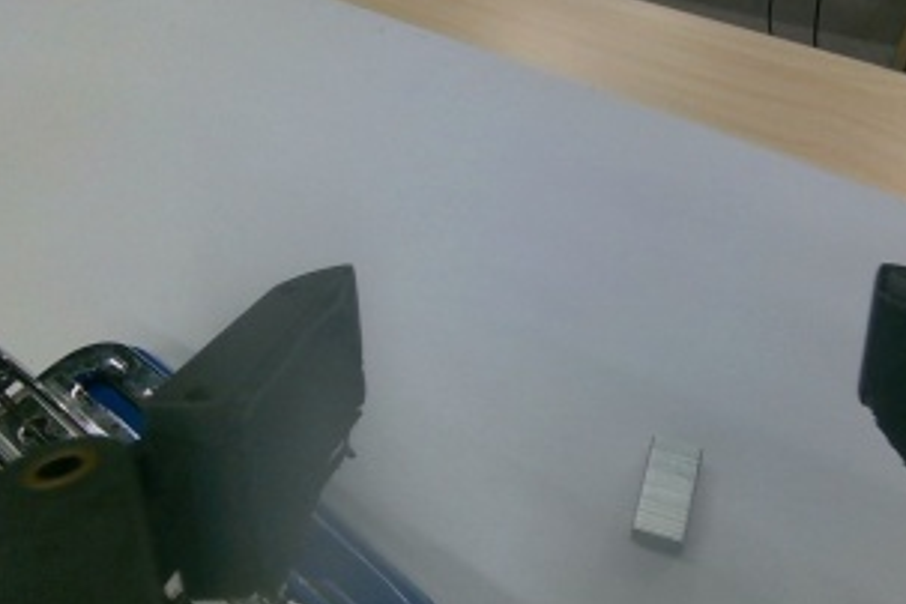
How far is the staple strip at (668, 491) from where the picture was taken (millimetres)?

155 millimetres

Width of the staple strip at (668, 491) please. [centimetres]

1.2 centimetres

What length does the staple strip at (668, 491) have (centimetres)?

2.4 centimetres

